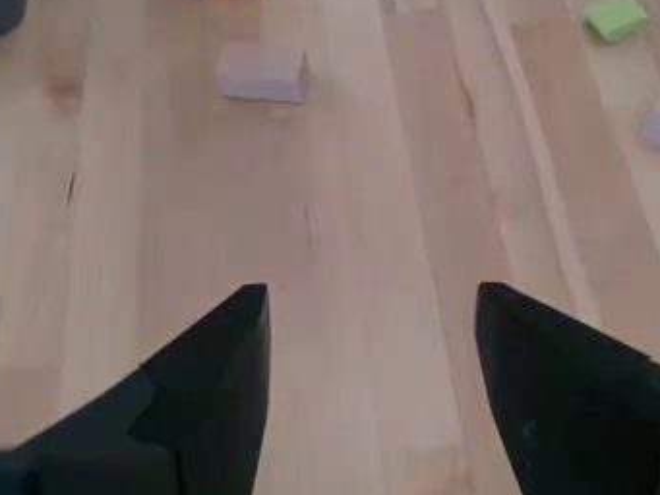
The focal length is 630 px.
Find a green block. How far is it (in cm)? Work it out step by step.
Position in the image: (616, 16)
Edge pixels: (589, 30), (641, 4)
Size in pixels = √((641 − 589)² + (30 − 4)²) = 58 px
Real size ≈ 4.3 cm
Distance from the camera = focal length × real size / size in pixels = 630 × 4.3 / 58 = 46.7 cm
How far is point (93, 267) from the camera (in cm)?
41.8
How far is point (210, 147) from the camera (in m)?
0.453
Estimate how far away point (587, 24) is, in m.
0.476
